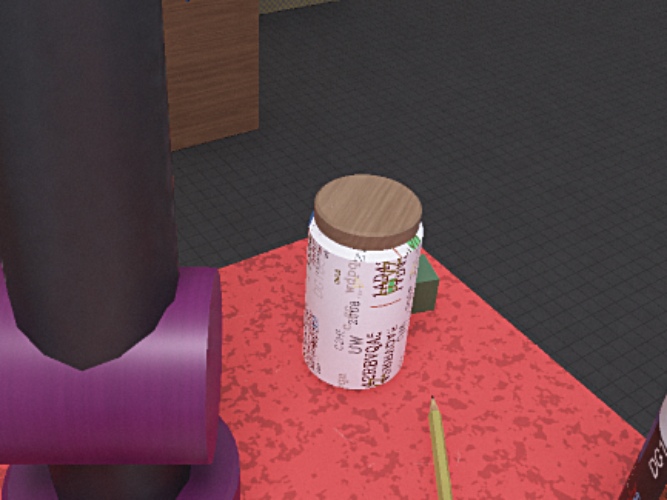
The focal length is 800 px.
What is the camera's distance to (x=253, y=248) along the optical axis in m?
1.851

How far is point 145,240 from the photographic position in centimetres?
36.3

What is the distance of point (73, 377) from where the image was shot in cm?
38.4

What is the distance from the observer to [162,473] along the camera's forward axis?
1.481 feet

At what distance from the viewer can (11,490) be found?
475 mm

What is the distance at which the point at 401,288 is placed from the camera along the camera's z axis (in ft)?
1.779

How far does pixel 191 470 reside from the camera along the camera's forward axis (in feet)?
1.616
